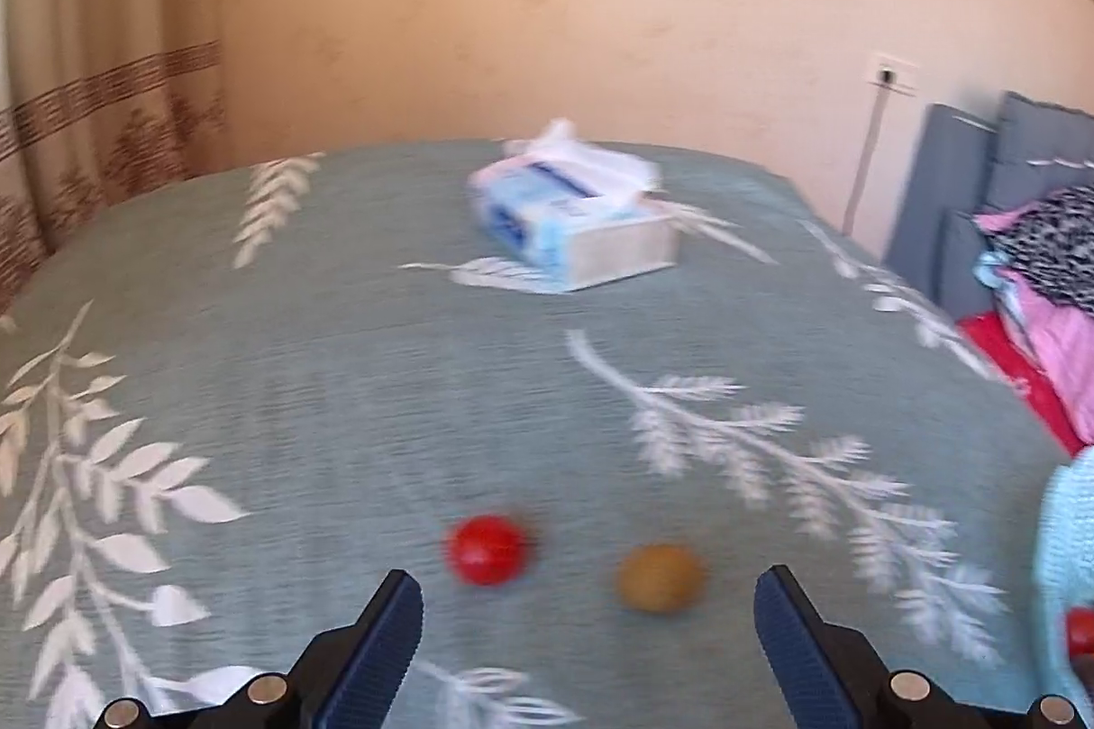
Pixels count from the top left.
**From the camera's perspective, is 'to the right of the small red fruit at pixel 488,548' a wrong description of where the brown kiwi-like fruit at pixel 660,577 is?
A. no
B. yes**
A. no

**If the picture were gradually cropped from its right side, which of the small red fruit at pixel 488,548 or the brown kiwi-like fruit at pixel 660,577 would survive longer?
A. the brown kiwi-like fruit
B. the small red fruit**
B. the small red fruit

